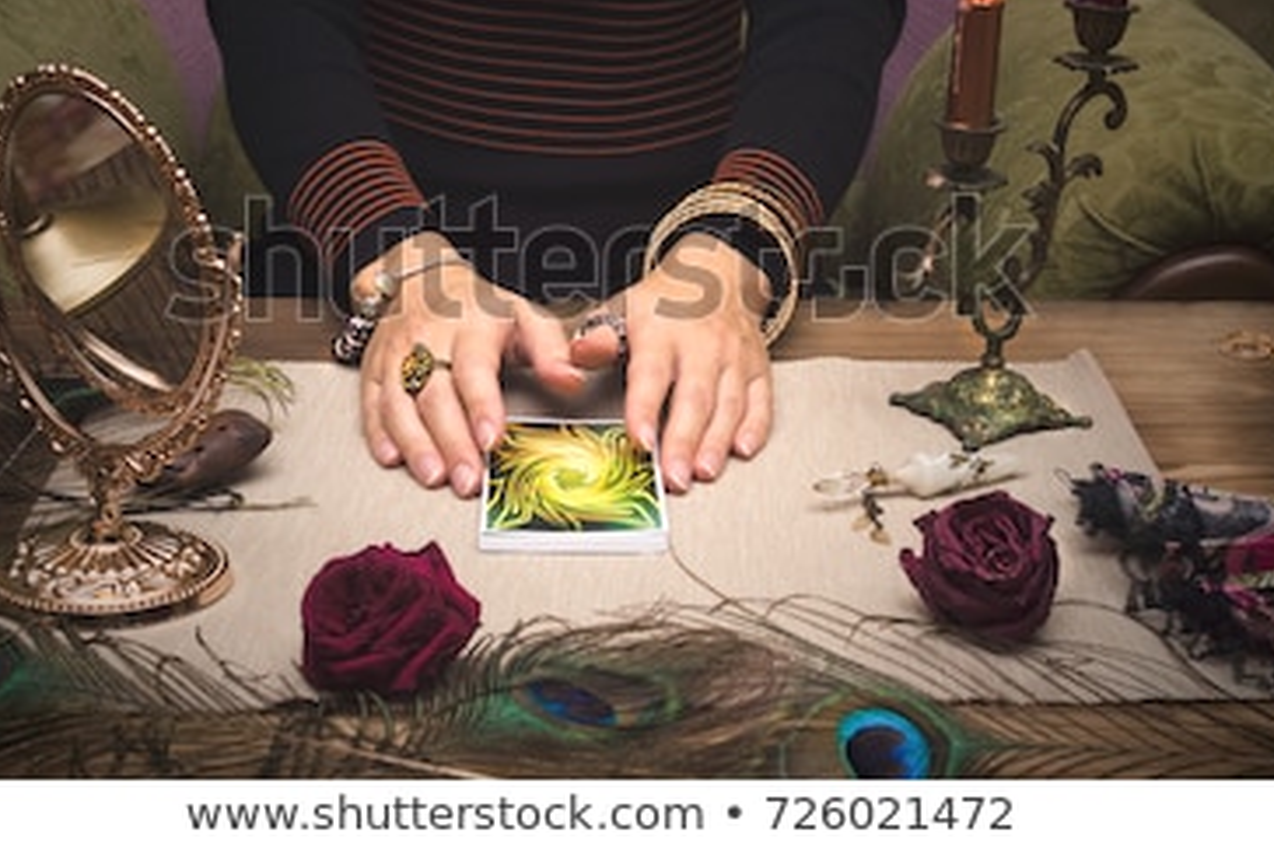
### Which of these two is further from the camera: the brass candlestick holder, the ornate gold mirror?
brass candlestick holder

### is the red candle at [974, 47] more distant from the lens than pixel [901, 131]
nope

### Give me the depth of the beaded bracelet at [743, 211]. [metres] Leave out the unit.
1.56

